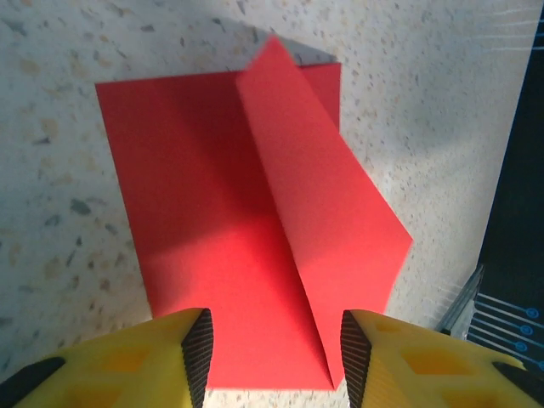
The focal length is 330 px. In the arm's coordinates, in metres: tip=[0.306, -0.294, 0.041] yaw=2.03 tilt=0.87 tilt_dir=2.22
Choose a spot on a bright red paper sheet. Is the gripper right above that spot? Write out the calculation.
Bright red paper sheet: pixel (261, 225)
Where the gripper would land: (213, 287)
Error right in the picture ~ 0.022 m
Error up in the picture ~ 0.016 m
Picture right, in the arm's axes = (cos(yaw), sin(yaw)) = (cos(2.03), sin(2.03)) = (-0.443, 0.896)
Picture up, in the arm's axes = (-sin(yaw), cos(yaw)) = (-0.896, -0.443)
Move = error right * picture right + error up * picture up = 0.022 * (-0.443, 0.896) + 0.016 * (-0.896, -0.443) = (-0.024, 0.013) m
Target = tip + move = (0.306, -0.294) + (-0.024, 0.013) = (0.282, -0.281) m
Distance to move = sqrt((-0.024)**2 + 0.013**2) = 0.027 m
Lined up (within 0.02 m)? 0.027 >= 0.02, so no
